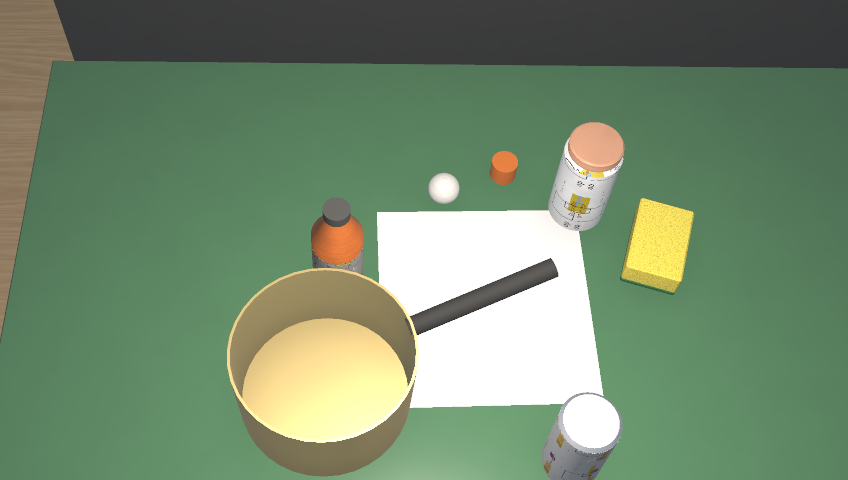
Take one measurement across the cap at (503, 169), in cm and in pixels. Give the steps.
Real size ~ 4.4 cm
Edges: (500, 184), (507, 151)
Apparent size = sqrt((507 - 500)**2 + (184 - 151)**2) = 34 px
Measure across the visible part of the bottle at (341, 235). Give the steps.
Real size ~ 5.6 cm
Edges: (311, 235), (362, 236)
Apparent size = sqrt((362 - 311)**2 + (236 - 235)**2) = 51 px
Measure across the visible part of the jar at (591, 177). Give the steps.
Real size ~ 6.7 cm
Edges: (559, 167), (613, 185)
Apparent size = sqrt((613 - 559)**2 + (185 - 167)**2) = 57 px
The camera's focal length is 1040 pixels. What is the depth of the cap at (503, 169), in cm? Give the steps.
Depth = focal length * real size / apparent size = 1040 * 4.4 / 34 = 134.6 cm
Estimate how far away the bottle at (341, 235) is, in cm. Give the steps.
Depth = focal length * real size / apparent size = 1040 * 5.6 / 51 = 114.2 cm
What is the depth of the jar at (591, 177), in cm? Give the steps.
Depth = focal length * real size / apparent size = 1040 * 6.7 / 57 = 122.2 cm
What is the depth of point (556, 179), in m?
1.28
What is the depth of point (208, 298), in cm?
124.3
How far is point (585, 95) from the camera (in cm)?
143.8
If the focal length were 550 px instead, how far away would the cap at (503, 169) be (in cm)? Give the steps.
Depth = focal length * real size / apparent size = 550 * 4.4 / 34 = 71.2 cm
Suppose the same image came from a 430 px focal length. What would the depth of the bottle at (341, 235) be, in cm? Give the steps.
Depth = focal length * real size / apparent size = 430 * 5.6 / 51 = 47.2 cm
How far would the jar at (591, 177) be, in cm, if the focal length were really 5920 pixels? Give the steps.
Depth = focal length * real size / apparent size = 5920 * 6.7 / 57 = 695.9 cm
